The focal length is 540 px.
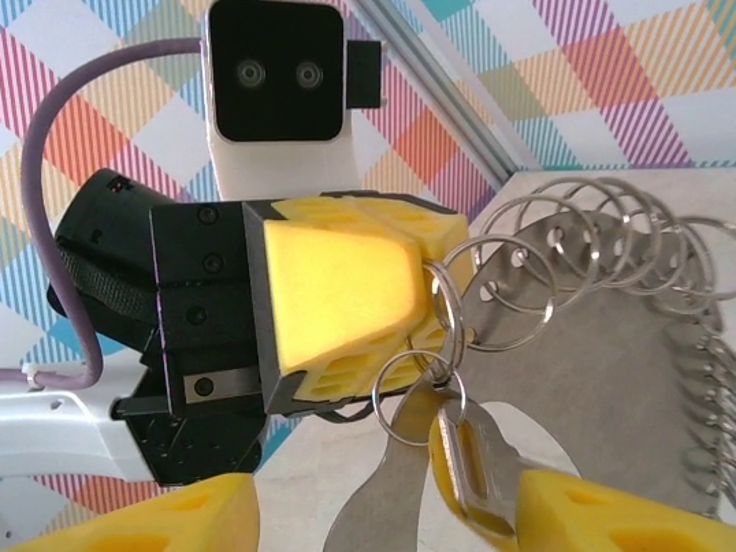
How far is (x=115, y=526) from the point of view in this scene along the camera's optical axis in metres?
0.071

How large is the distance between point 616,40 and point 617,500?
58.0 centimetres

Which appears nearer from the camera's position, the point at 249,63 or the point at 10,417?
the point at 249,63

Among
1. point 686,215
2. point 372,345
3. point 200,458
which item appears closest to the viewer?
point 372,345

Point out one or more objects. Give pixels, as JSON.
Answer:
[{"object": "key", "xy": [468, 463]}]

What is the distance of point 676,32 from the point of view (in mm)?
487

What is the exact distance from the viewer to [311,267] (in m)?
0.107

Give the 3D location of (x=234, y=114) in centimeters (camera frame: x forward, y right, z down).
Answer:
(16.5, -4.0, -4.9)

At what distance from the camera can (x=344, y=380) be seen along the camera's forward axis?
0.119 metres

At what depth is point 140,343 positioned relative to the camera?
0.249 metres

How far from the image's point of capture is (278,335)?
11.0 cm

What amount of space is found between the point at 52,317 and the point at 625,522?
781mm

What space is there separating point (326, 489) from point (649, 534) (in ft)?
2.006

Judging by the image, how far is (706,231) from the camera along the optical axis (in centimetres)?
49.7

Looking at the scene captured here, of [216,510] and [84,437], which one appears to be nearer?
[216,510]

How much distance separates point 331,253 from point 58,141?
2.328ft

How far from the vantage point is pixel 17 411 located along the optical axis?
0.900 ft

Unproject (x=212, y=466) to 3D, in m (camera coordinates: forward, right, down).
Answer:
(0.266, -0.078, 0.096)
